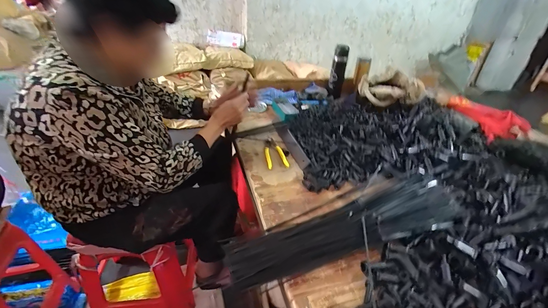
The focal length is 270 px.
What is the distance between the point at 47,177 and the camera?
68.3 centimetres

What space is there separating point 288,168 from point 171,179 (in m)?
0.321

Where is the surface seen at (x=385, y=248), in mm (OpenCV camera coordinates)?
(226, 190, 549)

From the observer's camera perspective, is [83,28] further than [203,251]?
No

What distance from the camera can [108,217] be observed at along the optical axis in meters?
0.757

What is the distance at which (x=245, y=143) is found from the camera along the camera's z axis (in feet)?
2.885

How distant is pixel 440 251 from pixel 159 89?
915 mm

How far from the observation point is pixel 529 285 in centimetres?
46.4

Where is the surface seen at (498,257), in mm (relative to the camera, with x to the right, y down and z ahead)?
(424, 196, 514)

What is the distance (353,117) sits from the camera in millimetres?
970

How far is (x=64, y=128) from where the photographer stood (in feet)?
1.944

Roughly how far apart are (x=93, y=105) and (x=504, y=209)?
927 millimetres

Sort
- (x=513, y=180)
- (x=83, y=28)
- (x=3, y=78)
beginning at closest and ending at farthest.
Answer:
(x=83, y=28) → (x=513, y=180) → (x=3, y=78)

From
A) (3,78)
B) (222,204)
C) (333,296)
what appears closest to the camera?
(333,296)

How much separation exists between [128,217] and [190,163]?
25.1 cm

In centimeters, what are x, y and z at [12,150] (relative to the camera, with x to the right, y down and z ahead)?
(-62.5, -0.9, 65.0)

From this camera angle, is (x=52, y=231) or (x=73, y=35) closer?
(x=73, y=35)

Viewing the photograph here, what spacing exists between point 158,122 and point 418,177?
2.475 ft

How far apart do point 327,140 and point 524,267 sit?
21.09 inches

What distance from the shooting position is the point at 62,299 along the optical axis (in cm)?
110.5

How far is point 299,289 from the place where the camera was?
48.4 cm

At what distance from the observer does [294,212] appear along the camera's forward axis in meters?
0.638

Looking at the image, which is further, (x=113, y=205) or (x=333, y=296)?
(x=113, y=205)
